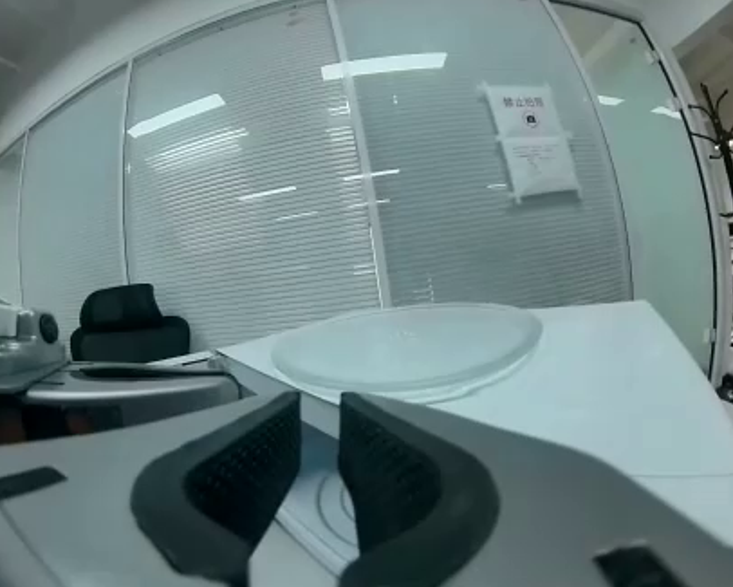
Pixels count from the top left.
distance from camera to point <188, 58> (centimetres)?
79.3

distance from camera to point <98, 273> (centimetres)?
88.4

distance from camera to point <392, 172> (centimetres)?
88.3

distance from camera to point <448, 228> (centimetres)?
90.4

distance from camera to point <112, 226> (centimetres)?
86.3

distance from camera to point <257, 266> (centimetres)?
89.9

